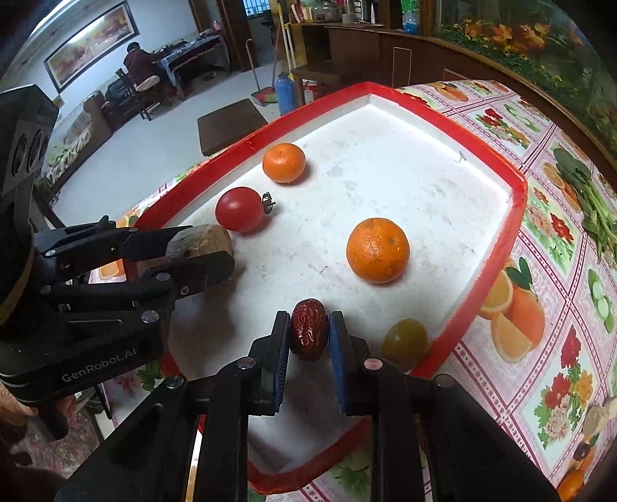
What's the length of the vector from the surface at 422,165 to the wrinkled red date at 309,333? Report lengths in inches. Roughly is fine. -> 7 inches.
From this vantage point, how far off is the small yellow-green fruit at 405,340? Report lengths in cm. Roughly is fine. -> 11 centimeters.
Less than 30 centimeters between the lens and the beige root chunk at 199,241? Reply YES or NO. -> YES.
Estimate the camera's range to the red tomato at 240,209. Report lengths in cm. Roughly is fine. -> 15 centimeters.
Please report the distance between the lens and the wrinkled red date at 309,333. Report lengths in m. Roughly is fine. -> 0.11 meters.
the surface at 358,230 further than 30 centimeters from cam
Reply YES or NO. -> NO.
